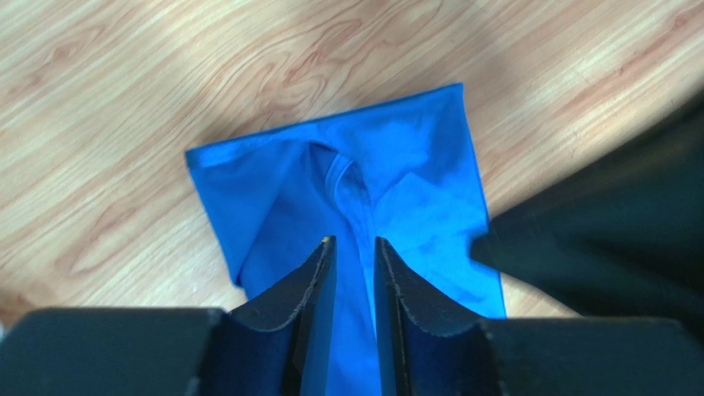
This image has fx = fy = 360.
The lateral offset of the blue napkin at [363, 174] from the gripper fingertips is 0.4 cm to the right.
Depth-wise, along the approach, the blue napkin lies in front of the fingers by 6.5 cm.
